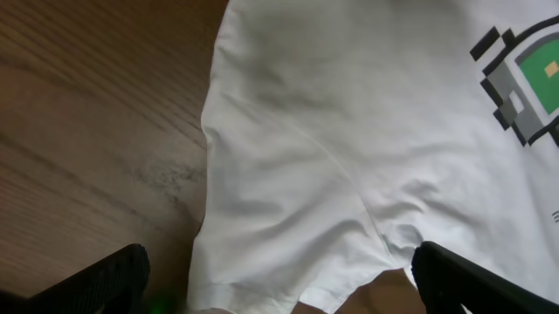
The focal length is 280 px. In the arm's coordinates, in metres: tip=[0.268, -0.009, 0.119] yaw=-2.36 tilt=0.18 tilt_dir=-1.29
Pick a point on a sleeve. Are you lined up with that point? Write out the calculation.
Sleeve: at (288, 228)
Going straight down, the gripper lands at: (266, 151)
Gap right in the picture ≈ 0.019 m
Gap up in the picture ≈ -0.069 m
Picture right, in the arm's axes = (cos(yaw), sin(yaw)) = (cos(-2.36), sin(-2.36)) = (-0.710, -0.704)
Picture up, in the arm's axes = (-sin(yaw), cos(yaw)) = (0.704, -0.710)
Move = gap right × picture right + gap up × picture up = 0.019 × (-0.710, -0.704) + (-0.069) × (0.704, -0.710) = (-0.062, 0.036) m
New position = tip + move = (0.268, -0.009) + (-0.062, 0.036) = (0.206, 0.027) m
Length of the move = √((-0.062)² + 0.036²) = 0.072 m
Lined up (within 0.02 m)? 0.072 ≥ 0.02, so no
